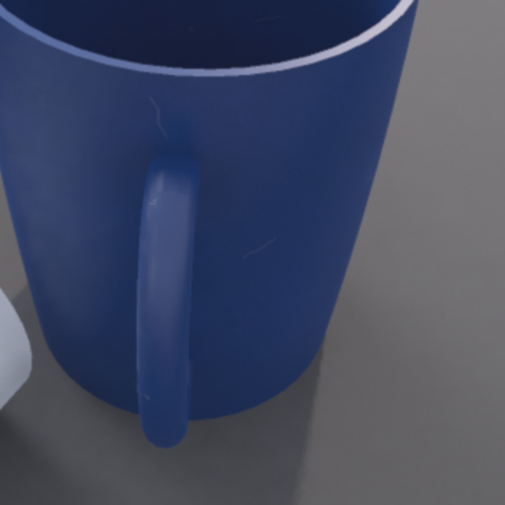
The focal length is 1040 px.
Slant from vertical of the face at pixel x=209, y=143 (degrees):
1
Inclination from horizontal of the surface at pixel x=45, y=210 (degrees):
88
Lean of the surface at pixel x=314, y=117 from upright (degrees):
1
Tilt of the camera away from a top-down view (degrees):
43
